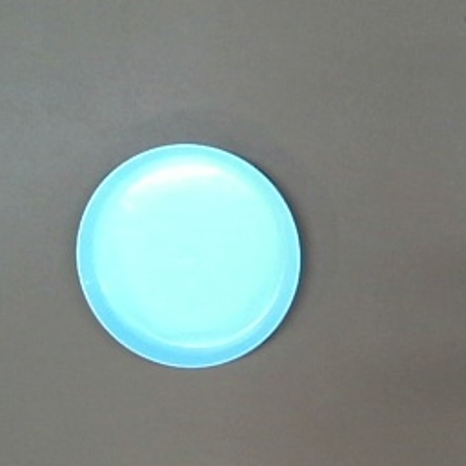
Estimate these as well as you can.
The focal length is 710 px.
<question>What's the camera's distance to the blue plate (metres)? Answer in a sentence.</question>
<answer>The blue plate appears at a camera distance of 0.596 m.</answer>
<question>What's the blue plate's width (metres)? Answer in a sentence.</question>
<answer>The physical width of the blue plate comes out to 0.186 m.</answer>
